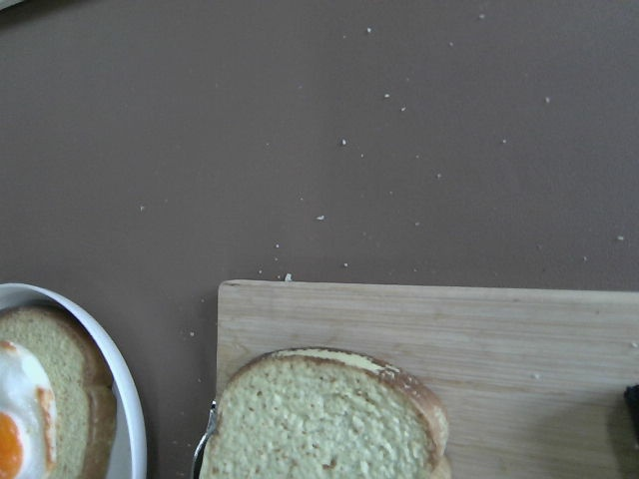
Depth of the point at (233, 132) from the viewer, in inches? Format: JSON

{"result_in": 10.4}

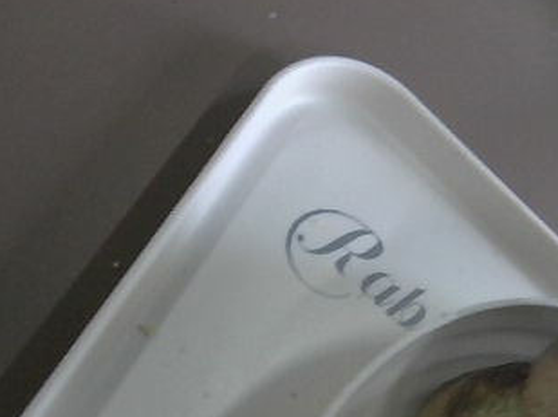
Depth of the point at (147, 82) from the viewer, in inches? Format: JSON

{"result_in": 8.5}

